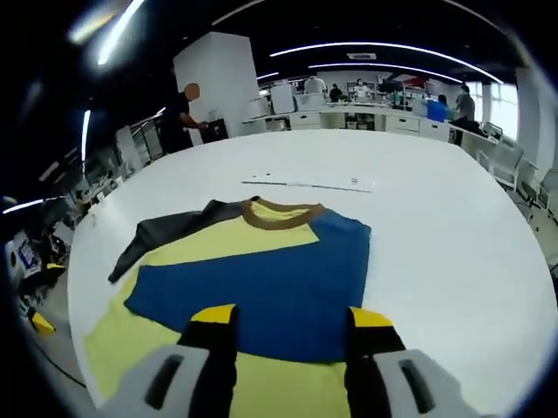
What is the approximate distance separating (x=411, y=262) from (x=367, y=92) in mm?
6142

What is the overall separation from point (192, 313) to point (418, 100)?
2975 mm

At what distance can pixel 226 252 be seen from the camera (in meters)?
0.24

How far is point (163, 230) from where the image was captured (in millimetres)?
289

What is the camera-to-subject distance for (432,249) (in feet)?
0.60

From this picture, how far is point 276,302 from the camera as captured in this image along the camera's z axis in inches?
6.69

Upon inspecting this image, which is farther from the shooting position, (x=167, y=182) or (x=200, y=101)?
(x=200, y=101)

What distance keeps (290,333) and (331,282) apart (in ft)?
0.22

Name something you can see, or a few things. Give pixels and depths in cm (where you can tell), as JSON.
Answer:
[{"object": "person", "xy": [179, 117]}, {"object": "thin pale strip", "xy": [302, 185], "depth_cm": 36.7}]

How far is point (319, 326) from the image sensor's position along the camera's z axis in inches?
5.65

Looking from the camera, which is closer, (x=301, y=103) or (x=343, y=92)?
(x=301, y=103)

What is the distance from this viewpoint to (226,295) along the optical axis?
18.2cm

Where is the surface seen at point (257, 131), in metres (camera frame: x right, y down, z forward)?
(-0.516, -1.532, 2.756)

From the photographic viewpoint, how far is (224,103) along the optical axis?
7.431 ft

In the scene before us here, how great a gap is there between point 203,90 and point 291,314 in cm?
311.1

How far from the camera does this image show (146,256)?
0.25 meters

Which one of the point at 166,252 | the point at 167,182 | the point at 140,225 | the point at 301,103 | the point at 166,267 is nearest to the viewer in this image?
the point at 166,267

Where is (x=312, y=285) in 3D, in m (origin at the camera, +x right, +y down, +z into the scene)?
(0.024, 0.063, 0.180)
